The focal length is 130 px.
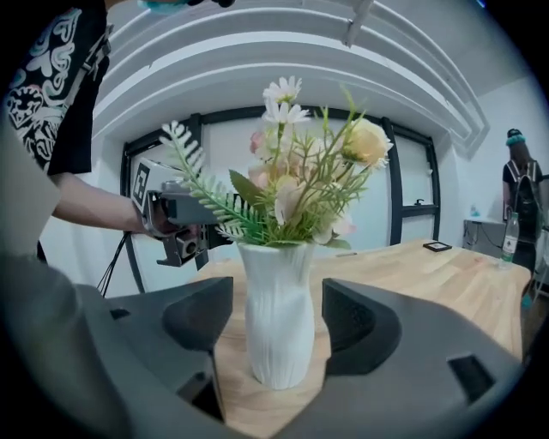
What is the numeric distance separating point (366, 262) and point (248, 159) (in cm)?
98.5

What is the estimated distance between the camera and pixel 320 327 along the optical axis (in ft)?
0.72

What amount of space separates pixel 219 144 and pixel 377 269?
1.27 meters

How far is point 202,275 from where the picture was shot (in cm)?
47.6

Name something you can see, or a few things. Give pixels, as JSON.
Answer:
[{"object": "bottle", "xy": [511, 237]}, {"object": "white ribbed vase", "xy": [280, 318]}]

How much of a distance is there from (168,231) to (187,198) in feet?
0.26

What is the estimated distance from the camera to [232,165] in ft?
3.06

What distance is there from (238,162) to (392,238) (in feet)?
4.98

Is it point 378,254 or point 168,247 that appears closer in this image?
point 168,247

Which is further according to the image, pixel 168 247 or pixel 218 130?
pixel 218 130

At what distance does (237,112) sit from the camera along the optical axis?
0.85 meters

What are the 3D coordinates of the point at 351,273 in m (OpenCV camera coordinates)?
(0.286, 0.220, 0.419)

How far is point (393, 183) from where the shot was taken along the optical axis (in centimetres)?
89.7

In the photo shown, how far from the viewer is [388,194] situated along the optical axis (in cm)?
96.5

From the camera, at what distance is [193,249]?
17.2cm

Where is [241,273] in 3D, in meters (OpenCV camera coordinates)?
(-0.141, 0.244, 0.510)

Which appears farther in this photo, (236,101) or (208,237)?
(236,101)

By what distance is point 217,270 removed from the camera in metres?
0.52
